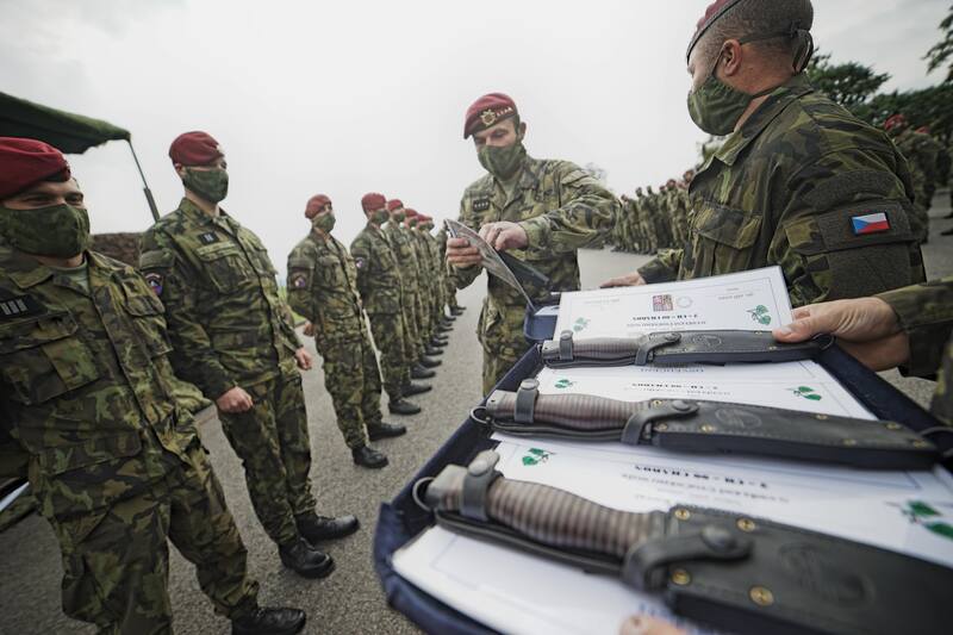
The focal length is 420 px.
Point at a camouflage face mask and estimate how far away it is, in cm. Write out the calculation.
Location: (718, 105)
Edges: (689, 112), (773, 88)
Span in the image = √((773 − 689)² + (112 − 88)²) = 87 px
Real span ≈ 13.8 cm
Depth = focal length × real span / span in the image = 420 × 13.8 / 87 = 66.6 cm
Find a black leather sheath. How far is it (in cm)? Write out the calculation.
Location: (711, 430)
Edges: (486, 409), (936, 448)
Span in the image = √((936 − 486)² + (448 − 409)²) = 452 px
Real span ≈ 34.9 cm
Depth = focal length × real span / span in the image = 420 × 34.9 / 452 = 32.4 cm
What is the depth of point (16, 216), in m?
0.64
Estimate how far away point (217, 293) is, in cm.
95.4
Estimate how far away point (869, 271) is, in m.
0.49
